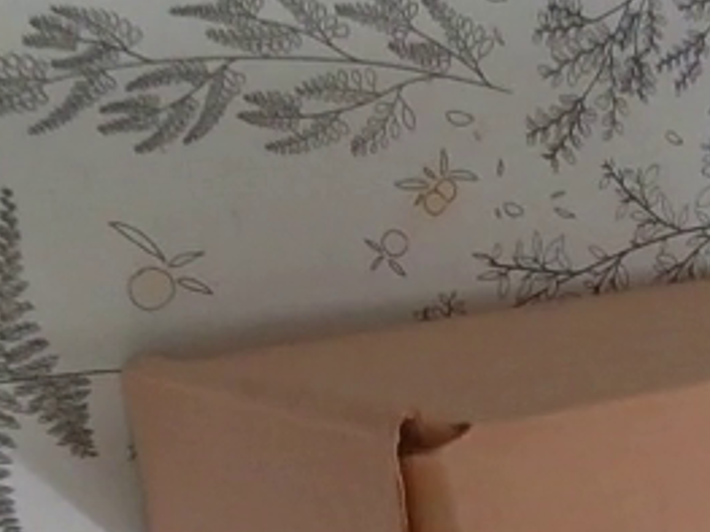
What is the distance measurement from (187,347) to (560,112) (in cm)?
10.0

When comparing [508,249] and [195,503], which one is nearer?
[195,503]

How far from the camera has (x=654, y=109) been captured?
252mm

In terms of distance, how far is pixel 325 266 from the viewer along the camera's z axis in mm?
213

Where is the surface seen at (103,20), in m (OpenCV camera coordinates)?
(-0.045, -0.043, 0.192)

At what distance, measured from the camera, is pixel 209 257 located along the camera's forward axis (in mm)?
201

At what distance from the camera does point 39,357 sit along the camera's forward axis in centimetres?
18.6

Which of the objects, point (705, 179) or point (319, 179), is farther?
point (705, 179)

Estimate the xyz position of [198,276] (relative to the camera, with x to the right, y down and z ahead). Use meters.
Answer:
(-0.030, 0.002, 0.200)

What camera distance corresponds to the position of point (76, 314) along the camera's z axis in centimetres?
19.0

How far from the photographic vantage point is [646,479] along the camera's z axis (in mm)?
113

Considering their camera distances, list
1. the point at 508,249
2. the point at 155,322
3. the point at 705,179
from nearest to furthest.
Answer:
the point at 155,322
the point at 508,249
the point at 705,179

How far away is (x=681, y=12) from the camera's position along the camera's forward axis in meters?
0.256

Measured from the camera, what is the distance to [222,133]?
0.202 metres

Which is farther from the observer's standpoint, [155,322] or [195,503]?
[155,322]

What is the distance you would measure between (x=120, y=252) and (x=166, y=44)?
0.039 m

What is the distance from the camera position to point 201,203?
0.657 feet

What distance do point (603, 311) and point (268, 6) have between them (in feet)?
0.285

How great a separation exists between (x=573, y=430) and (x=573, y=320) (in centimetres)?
9.1

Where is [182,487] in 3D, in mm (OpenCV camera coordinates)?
(-28, 36, 169)

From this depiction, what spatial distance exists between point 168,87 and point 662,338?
0.100 meters

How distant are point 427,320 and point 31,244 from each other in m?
0.083

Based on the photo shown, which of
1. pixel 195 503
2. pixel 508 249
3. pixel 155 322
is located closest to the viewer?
pixel 195 503
